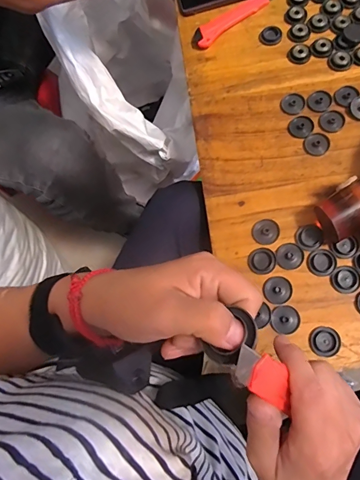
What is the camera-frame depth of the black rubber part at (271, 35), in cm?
56.7
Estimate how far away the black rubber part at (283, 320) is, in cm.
43.6
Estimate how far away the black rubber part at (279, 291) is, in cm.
45.5
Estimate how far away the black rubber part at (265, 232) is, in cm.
47.2
